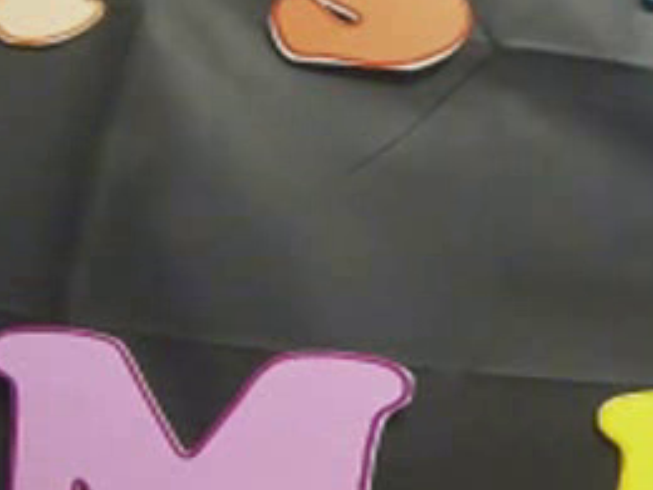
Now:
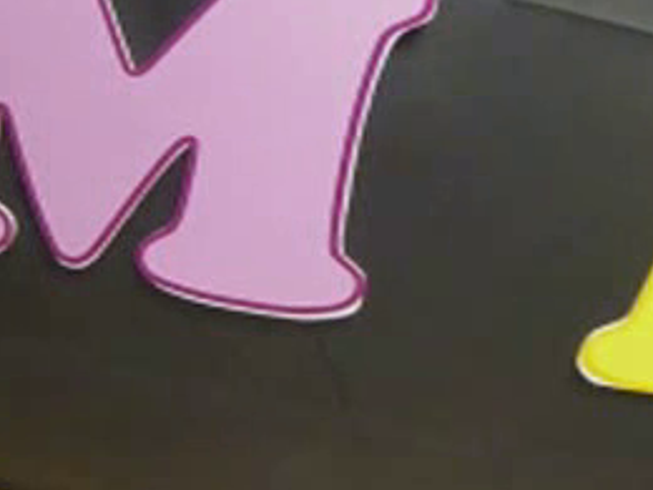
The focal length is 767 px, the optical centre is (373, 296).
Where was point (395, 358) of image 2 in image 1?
out of view
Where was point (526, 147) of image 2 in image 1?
[495, 480]
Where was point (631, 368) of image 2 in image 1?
out of view
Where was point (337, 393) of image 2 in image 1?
out of view
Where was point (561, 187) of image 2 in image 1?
out of view
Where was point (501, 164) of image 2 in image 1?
out of view
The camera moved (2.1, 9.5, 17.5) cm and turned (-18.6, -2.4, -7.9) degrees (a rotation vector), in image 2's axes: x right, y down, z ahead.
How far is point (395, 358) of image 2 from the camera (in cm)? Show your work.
In image 1: out of view, so can't triangulate
Depth ≈ 54.7 cm
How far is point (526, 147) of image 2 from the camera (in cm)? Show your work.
In image 1: (495, 480)
Lens distortion: too large to triangulate
Depth ≈ 49.3 cm
